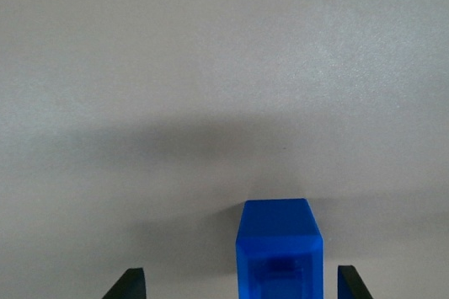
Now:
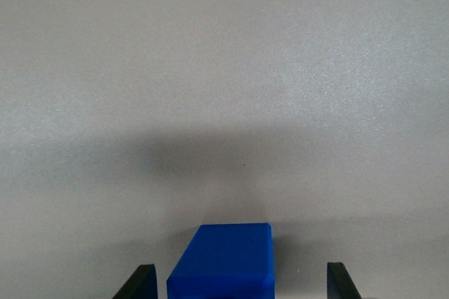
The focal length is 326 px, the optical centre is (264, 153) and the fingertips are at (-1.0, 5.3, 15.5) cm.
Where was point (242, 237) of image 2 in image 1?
[287, 210]
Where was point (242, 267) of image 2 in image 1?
[295, 231]
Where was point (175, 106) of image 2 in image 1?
[225, 97]
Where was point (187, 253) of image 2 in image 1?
[245, 221]
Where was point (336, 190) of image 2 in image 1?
[364, 170]
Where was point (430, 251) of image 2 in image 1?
[444, 222]
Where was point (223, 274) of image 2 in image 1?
[281, 237]
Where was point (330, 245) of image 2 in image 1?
[358, 217]
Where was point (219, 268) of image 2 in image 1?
[275, 232]
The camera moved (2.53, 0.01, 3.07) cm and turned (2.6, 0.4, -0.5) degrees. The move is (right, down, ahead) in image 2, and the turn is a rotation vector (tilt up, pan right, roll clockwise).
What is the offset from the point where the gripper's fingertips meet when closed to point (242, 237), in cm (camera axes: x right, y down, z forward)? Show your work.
Match in image 1: (287, 210)
Lens distortion: small
Without the rotation = (287, 210) rotated by (-2.6, -0.4, 0.5) degrees = (284, 226)
Parallax in x = 284 − 242 = 42 px
Pixels from centre = 284 − 264 = 20 px
Depth = (focal length × move right − pixels from centre × move ahead) ÷ parallax = (326 × 2.53 − 20 × 3.07) ÷ 42 = (824.78 − 61.4) ÷ 42 = 763.38 ÷ 42 = 18.2 cm
Right of the camera = (x − centre x) × depth ÷ focal length = (242 − 264) × 18.2 ÷ 326 = -1.2 cm
Down from the camera = (y − centre y) × depth ÷ focal length = (237 − 153) × 18.2 ÷ 326 = 4.7 cm
From the fingertips = (right, down, depth) − fingertips = (-1.2, 4.7, 18.2) − (-1.0, 5.3, 15.5) = (-0.2, -0.6, 2.7) cm
Between the fingers? no
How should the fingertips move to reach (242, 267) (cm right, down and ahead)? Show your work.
Match in image 1: (295, 231)
Lens distortion: small
Without the rotation = (295, 231) rotated by (-2.6, -0.4, 0.5) degrees = (292, 247)
Parallax in x = 292 − 242 = 50 px
Pixels from centre = 292 − 264 = 28 px
Depth = (focal length × move right − pixels from centre × move ahead) ÷ parallax = (326 × 2.53 − 28 × 3.07) ÷ 50 = (824.78 − 85.96) ÷ 50 = 738.82 ÷ 50 = 14.8 cm
Right of the camera = (x − centre x) × depth ÷ focal length = (242 − 264) × 14.8 ÷ 326 = -1.0 cm
Down from the camera = (y − centre y) × depth ÷ focal length = (267 − 153) × 14.8 ÷ 326 = 5.2 cm
From the fingertips = (right, down, depth) − fingertips = (-1.0, 5.2, 14.8) − (-1.0, 5.3, 15.5) = (0.0, -0.1, -0.7) cm
Between the fingers? yes
